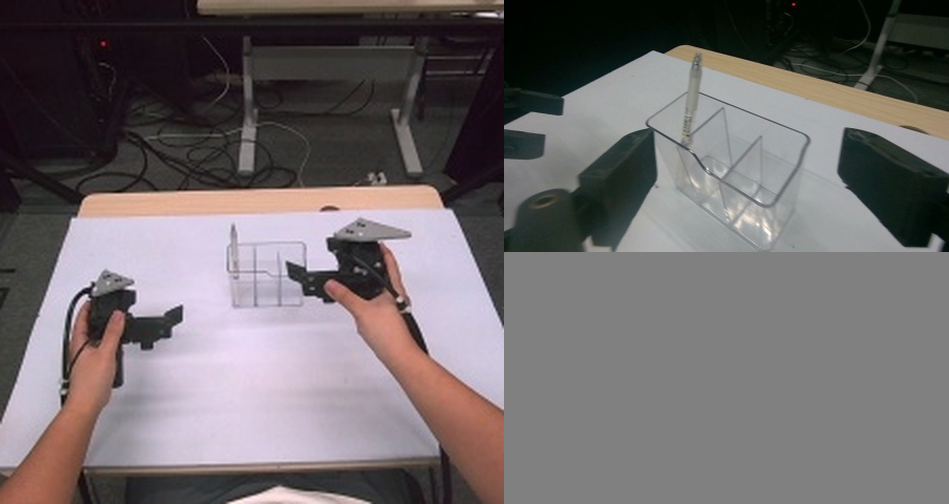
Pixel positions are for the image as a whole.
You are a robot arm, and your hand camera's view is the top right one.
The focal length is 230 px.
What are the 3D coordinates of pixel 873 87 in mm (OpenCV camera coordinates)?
(892, -229, 1368)

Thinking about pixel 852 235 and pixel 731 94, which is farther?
pixel 731 94

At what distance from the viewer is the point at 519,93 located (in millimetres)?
256

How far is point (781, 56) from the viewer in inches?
69.01

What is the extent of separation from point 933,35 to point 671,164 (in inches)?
59.84

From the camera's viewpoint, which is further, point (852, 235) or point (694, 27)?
point (694, 27)

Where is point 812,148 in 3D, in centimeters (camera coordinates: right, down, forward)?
(10.8, 2.9, 28.6)

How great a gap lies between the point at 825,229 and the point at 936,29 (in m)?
1.432

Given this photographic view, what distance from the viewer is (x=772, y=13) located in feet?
5.167

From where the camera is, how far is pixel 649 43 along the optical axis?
1.143 meters

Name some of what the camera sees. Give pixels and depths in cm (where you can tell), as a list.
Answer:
- pen (689, 99): 22.5 cm
- clear organizer (729, 173)

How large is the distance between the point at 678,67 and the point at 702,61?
7.5cm

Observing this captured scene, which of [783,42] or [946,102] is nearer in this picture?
[946,102]

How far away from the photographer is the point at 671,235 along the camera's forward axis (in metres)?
0.226

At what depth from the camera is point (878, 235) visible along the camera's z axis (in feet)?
0.670

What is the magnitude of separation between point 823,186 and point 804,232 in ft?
0.187

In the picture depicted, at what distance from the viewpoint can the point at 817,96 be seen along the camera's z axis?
393 mm

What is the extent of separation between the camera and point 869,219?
21.5cm
